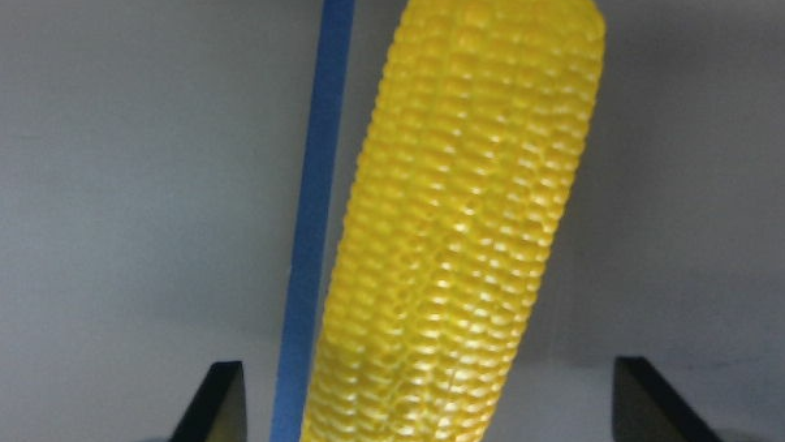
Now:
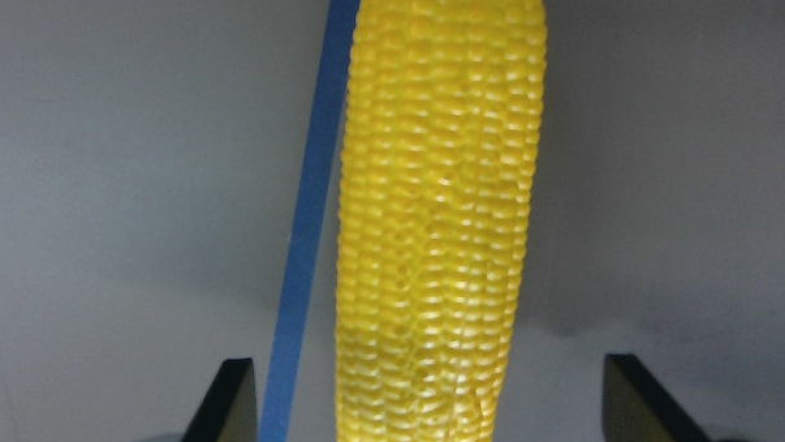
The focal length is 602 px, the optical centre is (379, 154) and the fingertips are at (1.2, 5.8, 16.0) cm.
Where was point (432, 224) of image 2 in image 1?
[444, 254]
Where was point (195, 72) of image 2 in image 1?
[183, 100]
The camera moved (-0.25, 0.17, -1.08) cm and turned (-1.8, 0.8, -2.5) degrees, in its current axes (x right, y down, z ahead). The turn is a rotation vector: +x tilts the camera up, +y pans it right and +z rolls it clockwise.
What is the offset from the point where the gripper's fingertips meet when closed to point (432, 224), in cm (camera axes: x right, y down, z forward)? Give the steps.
Match in image 1: (444, 254)
Lens distortion: small
Without the rotation = (444, 254) rotated by (1.8, -0.8, 2.5) degrees = (431, 237)
Disparity in y = 237 − 224 = 13 px
Pixels from centre = 237 − 154 = 83 px
Depth = (focal length × move down − pixels from centre × move ahead) / disparity = (602 × 0.17 − 83 × (-1.08)) / 13 = (102.34 − (-89.64)) / 13 = 191.98 / 13 = 14.8 cm
Right of the camera = (x − centre x) × depth / focal length = (432 − 379) × 14.8 / 602 = 1.3 cm
Down from the camera = (y − centre y) × depth / focal length = (224 − 154) × 14.8 / 602 = 1.7 cm
Offset = (right, down, depth) − fingertips = (1.3, 1.7, 14.8) − (1.2, 5.8, 16.0) = (0.1, -4.1, -1.2) cm
Is that point where the fingertips would close? no
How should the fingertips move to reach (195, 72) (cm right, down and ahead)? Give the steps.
Match in image 1: (183, 100)
Lens distortion: small
Without the rotation = (183, 100) rotated by (1.8, -0.8, 2.5) degrees = (176, 72)
Disparity in x = 176 − 195 = -19 px
Pixels from centre = 176 − 379 = -203 px
Depth = (focal length × move right − pixels from centre × move ahead) / disparity = (602 × (-0.25) − (-203) × (-1.08)) / (-19) = (-150.5 − 219.24) / (-19) = -369.74 / (-19) = 19.5 cm
Right of the camera = (x − centre x) × depth / focal length = (195 − 379) × 19.5 / 602 = -6.0 cm
Down from the camera = (y − centre y) × depth / focal length = (72 − 154) × 19.5 / 602 = -2.7 cm
Offset = (right, down, depth) − fingertips = (-6.0, -2.7, 19.5) − (1.2, 5.8, 16.0) = (-7.2, -8.5, 3.5) cm
Is that point where the fingertips would close? no
